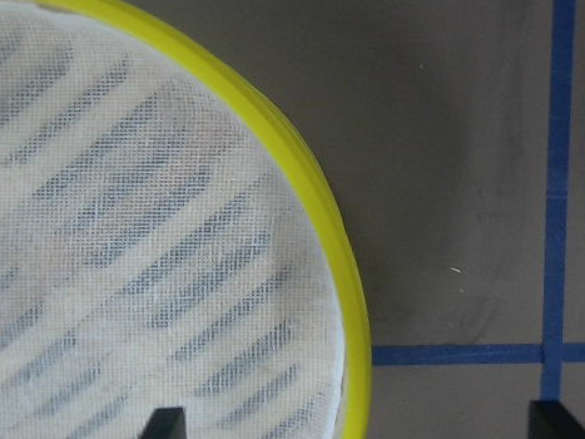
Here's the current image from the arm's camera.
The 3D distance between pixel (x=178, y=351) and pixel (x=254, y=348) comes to 2.5cm.
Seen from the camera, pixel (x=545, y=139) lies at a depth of 26.2cm.
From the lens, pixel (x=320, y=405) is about 19.4cm away.
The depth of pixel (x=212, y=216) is 18.6cm.
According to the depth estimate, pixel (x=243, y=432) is 19.8cm from the camera.
